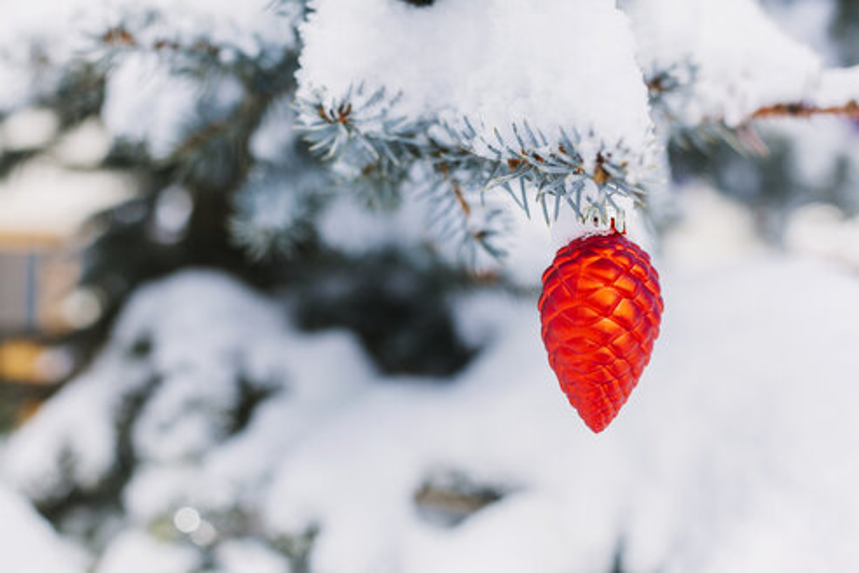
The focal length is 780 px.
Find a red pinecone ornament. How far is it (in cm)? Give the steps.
Pixel: (599, 322)
Edge pixels: (596, 430), (603, 234)
Span in the image = √((603 − 596)² + (430 − 234)²) = 196 px
Real span ≈ 8.0 cm
Depth = focal length × real span / span in the image = 780 × 8.0 / 196 = 31.8 cm
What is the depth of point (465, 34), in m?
0.359
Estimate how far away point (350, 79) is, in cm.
34.3
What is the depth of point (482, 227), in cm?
40.3
